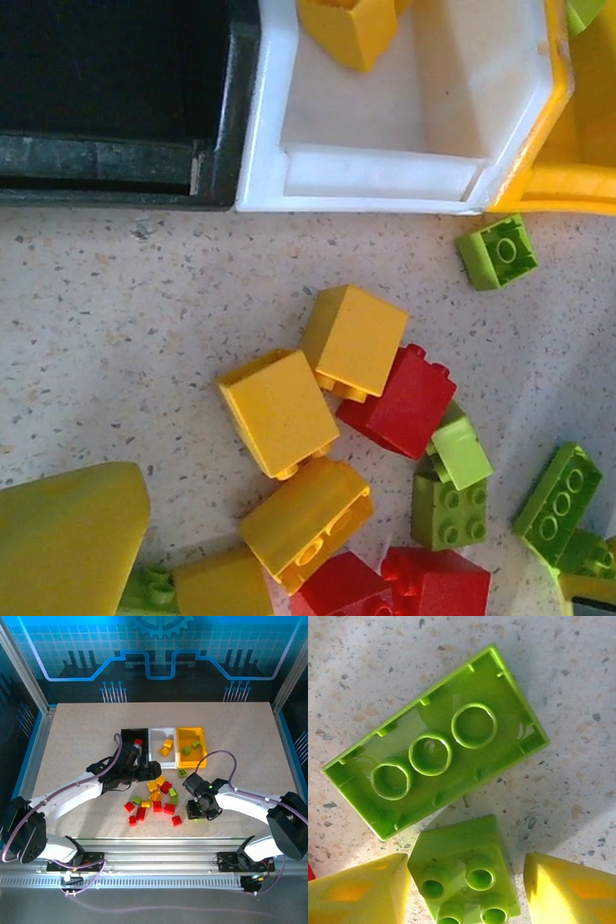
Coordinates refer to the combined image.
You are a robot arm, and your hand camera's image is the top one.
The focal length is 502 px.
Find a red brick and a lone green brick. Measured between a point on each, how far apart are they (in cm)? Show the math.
Red brick: pixel (403, 400), depth ≈ 21.4 cm
Lone green brick: pixel (498, 252), depth ≈ 25.8 cm
Difference across the image ≈ 8.5 cm
Depth difference = 25.8 - 21.4 = 4.4 cm
Distance = √(difference across the image² + depth difference²) = √(8.5² + 4.4²) = 9.6 cm
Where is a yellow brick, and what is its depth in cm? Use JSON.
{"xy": [278, 410], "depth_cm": 18.7}
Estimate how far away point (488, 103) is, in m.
0.223
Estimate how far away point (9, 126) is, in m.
0.142
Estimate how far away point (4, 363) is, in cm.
17.3
